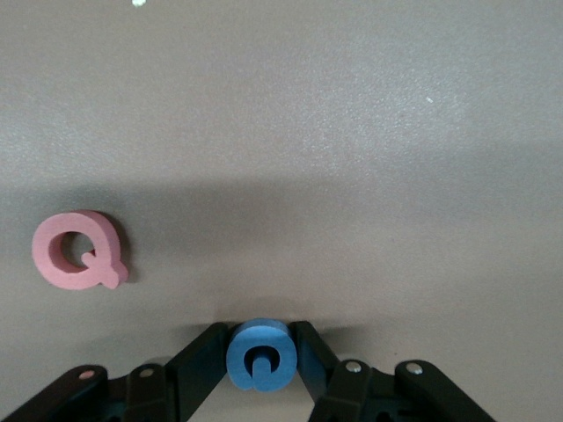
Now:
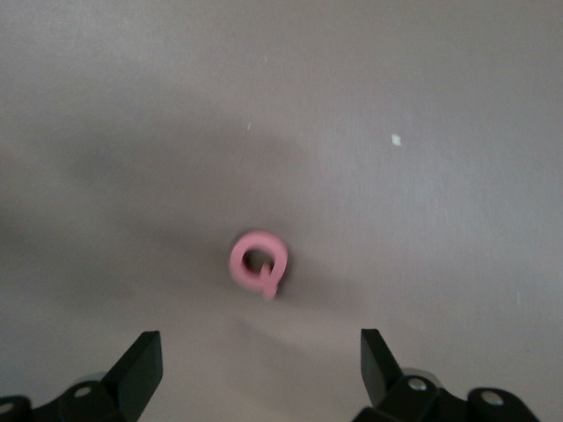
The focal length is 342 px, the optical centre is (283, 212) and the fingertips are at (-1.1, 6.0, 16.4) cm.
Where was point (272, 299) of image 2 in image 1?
[120, 283]
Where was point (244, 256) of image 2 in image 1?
[55, 248]
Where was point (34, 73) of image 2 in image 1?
out of view
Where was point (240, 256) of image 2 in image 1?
[45, 252]
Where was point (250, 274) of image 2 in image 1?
[71, 267]
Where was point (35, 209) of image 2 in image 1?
out of view
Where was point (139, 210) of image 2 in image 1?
out of view
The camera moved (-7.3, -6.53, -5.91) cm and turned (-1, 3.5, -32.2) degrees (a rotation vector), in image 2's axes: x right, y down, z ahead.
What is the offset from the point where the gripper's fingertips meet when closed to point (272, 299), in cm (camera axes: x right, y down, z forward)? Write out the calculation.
In image 1: (120, 283)
Lens distortion: small
Corrected for the turn = (120, 283) rotated by (1, -3.5, 32.2) degrees = (83, 173)
Parallax in x = 83 − 272 = -189 px
Pixels from centre = 83 − 283 = -200 px
Depth = (focal length × move right − pixels from centre × move ahead) ÷ parallax = (342 × (-7.3) − (-200) × (-5.91)) ÷ (-189) = (-2496.6 − 1182) ÷ (-189) = -3678.6 ÷ (-189) = 19.5 cm
Right of the camera = (x − centre x) × depth ÷ focal length = (272 − 283) × 19.5 ÷ 342 = -0.6 cm
Down from the camera = (y − centre y) × depth ÷ focal length = (299 − 212) × 19.5 ÷ 342 = 5.0 cm
From the fingertips = (right, down, depth) − fingertips = (-0.6, 5.0, 19.5) − (-1.1, 6.0, 16.4) = (0.5, -1.0, 3.1) cm
Between the fingers? no
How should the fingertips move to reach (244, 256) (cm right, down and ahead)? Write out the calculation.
In image 1: (55, 248)
Lens distortion: small
Corrected for the turn = (55, 248) rotated by (1, -3.5, 32.2) degrees = (43, 105)
Parallax in x = 43 − 244 = -201 px
Pixels from centre = 43 − 283 = -240 px
Depth = (focal length × move right − pixels from centre × move ahead) ÷ parallax = (342 × (-7.3) − (-240) × (-5.91)) ÷ (-201) = (-2496.6 − 1418.4) ÷ (-201) = -3915 ÷ (-201) = 19.5 cm
Right of the camera = (x − centre x) × depth ÷ focal length = (244 − 283) × 19.5 ÷ 342 = -2.2 cm
Down from the camera = (y − centre y) × depth ÷ focal length = (256 − 212) × 19.5 ÷ 342 = 2.5 cm
From the fingertips = (right, down, depth) − fingertips = (-2.2, 2.5, 19.5) − (-1.1, 6.0, 16.4) = (-1.1, -3.5, 3.1) cm
Between the fingers? no
